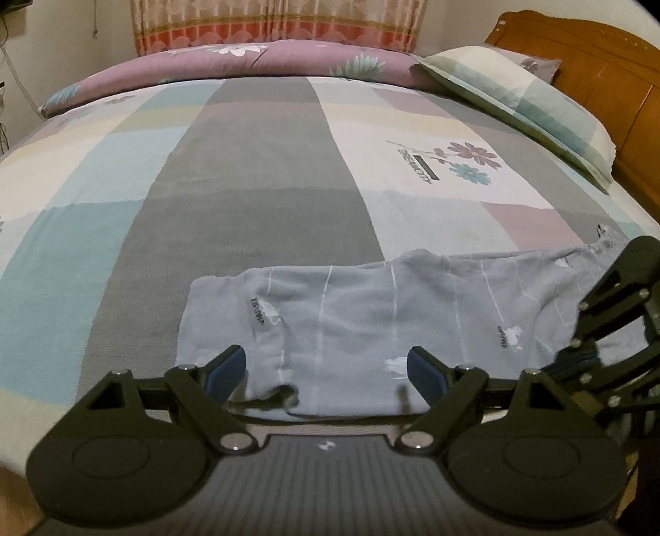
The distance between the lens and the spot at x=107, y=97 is 64.8 cm.
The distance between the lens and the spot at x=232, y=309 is 19.6 cm.
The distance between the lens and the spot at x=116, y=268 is 22.4 cm.
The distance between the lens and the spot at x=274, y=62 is 73.4 cm.
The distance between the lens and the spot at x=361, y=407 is 16.9 cm.
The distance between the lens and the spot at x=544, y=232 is 33.8 cm.
